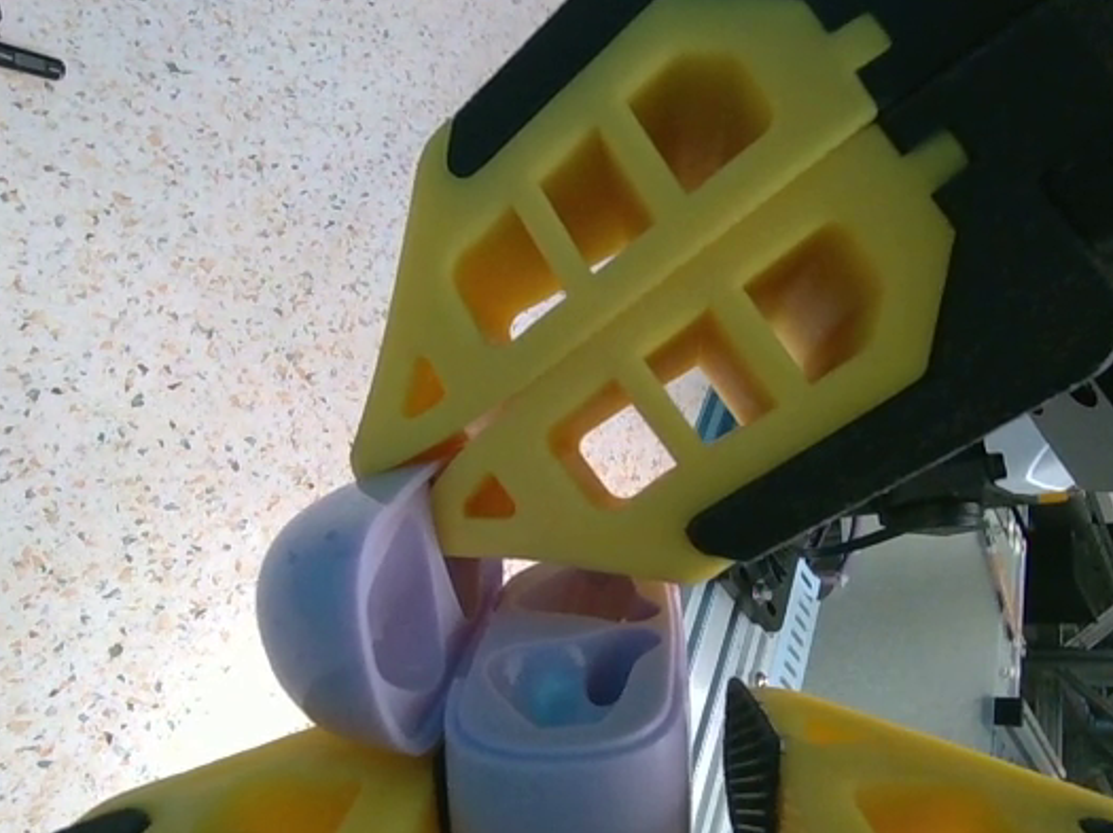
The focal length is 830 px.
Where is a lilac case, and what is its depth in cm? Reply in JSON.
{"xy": [372, 617], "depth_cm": 6.7}
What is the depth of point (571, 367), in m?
0.077
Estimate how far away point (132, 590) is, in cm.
23.3
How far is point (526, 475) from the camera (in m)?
0.080
